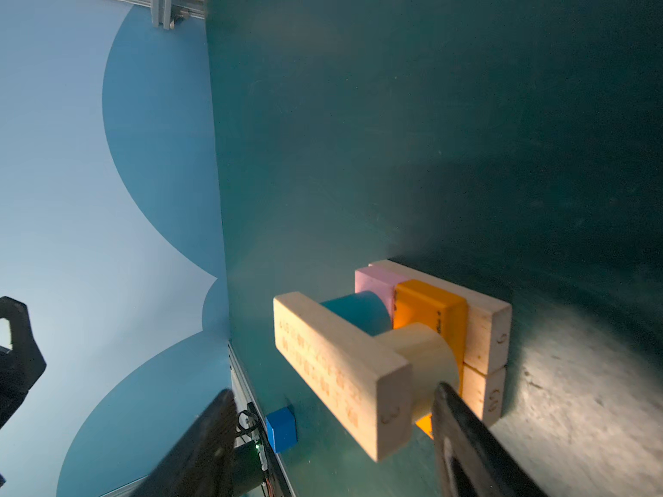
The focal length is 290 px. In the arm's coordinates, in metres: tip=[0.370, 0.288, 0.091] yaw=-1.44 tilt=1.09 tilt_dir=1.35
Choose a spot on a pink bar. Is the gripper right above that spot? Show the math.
Pink bar: at (376, 280)
Spot straight below the gripper: (334, 397)
Error right in the image: about -0.032 m (measured parallel to the ground, though from here the point appears right of the landing spot)
Error up in the image: about 0.022 m
Image right, in the arm's axes = (cos(yaw), sin(yaw)) = (cos(-1.44), sin(-1.44)) = (0.130, -0.991)
Image up, in the arm's axes = (-sin(yaw), cos(yaw)) = (0.991, 0.130)
Move = error right * image right + error up * image up = -0.032 * (0.130, -0.991) + 0.022 * (0.991, 0.130) = (0.018, 0.035) m
New position = tip + move = (0.370, 0.288) + (0.018, 0.035) = (0.388, 0.323) m
Length of the move = sqrt(0.018^2 + 0.035^2) = 0.039 m
Lined up (within 0.02 m)? 0.039 >= 0.02, so no
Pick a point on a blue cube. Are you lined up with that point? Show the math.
Blue cube: at (282, 433)
Spot straight below the gripper: (334, 397)
Error right in the image: about -0.224 m
Error up in the image: about -0.212 m
Image right, in the arm's axes = (cos(yaw), sin(yaw)) = (cos(-1.44), sin(-1.44)) = (0.130, -0.991)
Image up, in the arm's axes = (-sin(yaw), cos(yaw)) = (0.991, 0.130)
Move = error right * image right + error up * image up = -0.224 * (0.130, -0.991) + (-0.212) * (0.991, 0.130) = (-0.239, 0.194) m
New position = tip + move = (0.370, 0.288) + (-0.239, 0.194) = (0.131, 0.482) m
Length of the move = sqrt((-0.239)^2 + 0.194^2) = 0.308 m
Lined up (within 0.02 m)? 0.308 >= 0.02, so no
